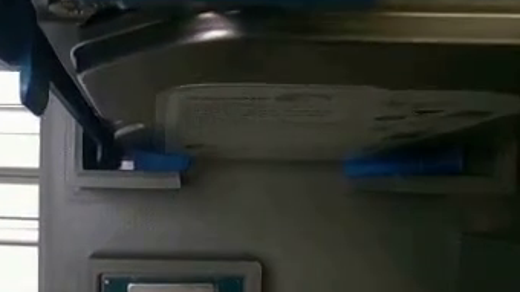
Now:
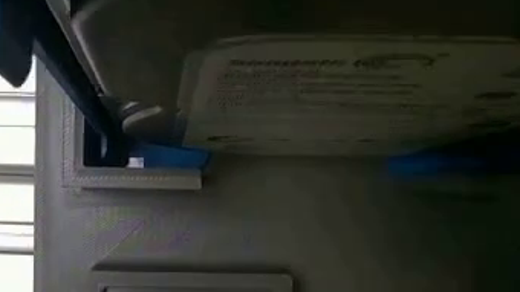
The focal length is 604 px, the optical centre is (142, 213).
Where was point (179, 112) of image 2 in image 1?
[157, 128]
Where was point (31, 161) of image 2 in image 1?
[36, 164]
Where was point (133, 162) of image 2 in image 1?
[125, 165]
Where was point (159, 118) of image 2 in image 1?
[143, 131]
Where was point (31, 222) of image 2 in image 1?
[36, 217]
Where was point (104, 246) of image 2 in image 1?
[100, 238]
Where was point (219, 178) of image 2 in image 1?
[198, 178]
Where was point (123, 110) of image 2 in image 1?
[114, 125]
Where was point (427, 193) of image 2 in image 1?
[378, 191]
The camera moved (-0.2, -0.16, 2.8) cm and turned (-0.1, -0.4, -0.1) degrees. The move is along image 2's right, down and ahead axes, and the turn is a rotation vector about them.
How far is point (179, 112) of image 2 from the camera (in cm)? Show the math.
In image 1: (157, 128)
Lens distortion: small
With the camera's turn undone = (157, 128) rotated by (0.1, 0.4, 0.1) degrees = (161, 127)
Disparity in x = 161 - 179 = -18 px
Pixels from centre = 161 - 142 = 19 px
Depth = (focal length · move right - pixels from centre · move ahead) / disparity = (604 · (-0.2) - 19 · 2.8) / (-18) = (-120.8 - 53.2) / (-18) = -174 / (-18) = 9.7 cm
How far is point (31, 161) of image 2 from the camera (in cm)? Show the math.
In image 1: (36, 164)
Lens distortion: small
With the camera's turn undone = (36, 164) rotated by (0.1, 0.4, 0.1) degrees = (40, 163)
Disparity in x = 40 - 31 = 9 px, too small to triangulate
Estimated depth ≈ 18.6 cm
